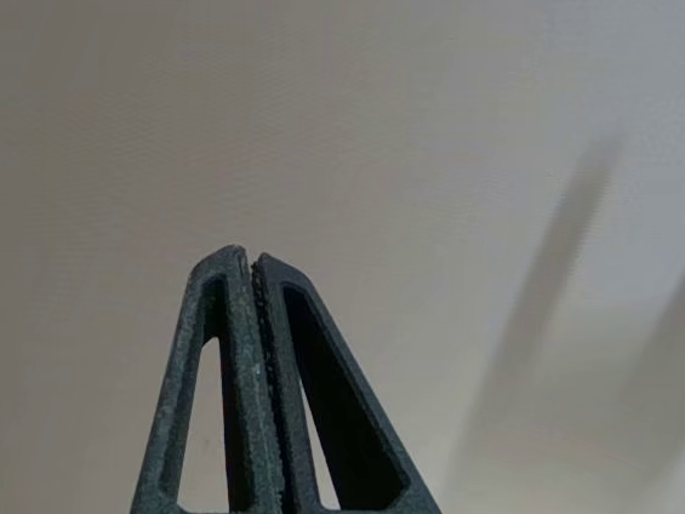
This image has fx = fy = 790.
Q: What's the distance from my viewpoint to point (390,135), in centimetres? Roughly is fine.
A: ~54 cm
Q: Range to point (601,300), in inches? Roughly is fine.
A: ~26 in
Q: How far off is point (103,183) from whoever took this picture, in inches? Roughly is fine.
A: ~21 in
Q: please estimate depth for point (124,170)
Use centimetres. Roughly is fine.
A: ~52 cm
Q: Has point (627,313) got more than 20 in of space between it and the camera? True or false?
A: true
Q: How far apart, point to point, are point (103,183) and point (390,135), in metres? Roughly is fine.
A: ~0.19 m
